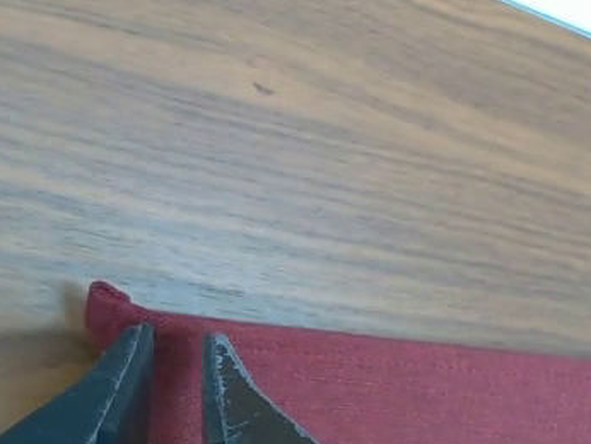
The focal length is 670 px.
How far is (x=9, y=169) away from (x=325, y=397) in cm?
10.9

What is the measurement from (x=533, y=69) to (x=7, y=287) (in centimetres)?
19.4

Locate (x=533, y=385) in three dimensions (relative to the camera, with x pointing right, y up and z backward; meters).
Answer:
(0.078, -0.054, -0.230)

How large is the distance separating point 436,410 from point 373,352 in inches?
1.11

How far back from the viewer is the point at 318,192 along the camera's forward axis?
0.675ft

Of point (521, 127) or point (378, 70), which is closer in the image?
point (378, 70)

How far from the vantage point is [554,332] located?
0.239 meters

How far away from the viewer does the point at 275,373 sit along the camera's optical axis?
7.45 inches

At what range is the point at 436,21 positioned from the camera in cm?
23.4

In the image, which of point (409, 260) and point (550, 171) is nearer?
point (409, 260)

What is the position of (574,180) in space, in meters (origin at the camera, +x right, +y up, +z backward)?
(0.099, 0.015, -0.253)

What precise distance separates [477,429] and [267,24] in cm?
14.3

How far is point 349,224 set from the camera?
0.209 meters

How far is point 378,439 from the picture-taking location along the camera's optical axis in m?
0.200

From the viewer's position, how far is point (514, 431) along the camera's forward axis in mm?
223

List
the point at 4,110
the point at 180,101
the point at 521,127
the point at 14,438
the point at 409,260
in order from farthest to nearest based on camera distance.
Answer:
the point at 521,127 > the point at 409,260 > the point at 180,101 > the point at 4,110 > the point at 14,438

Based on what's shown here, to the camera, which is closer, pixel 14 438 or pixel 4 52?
pixel 14 438

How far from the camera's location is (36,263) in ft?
0.546

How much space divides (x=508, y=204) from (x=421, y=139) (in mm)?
40

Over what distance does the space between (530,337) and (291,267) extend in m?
0.092

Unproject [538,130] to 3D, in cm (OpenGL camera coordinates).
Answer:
(8.5, 3.2, -24.8)

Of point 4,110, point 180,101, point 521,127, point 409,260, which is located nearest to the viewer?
point 4,110

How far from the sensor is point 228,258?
7.48 inches
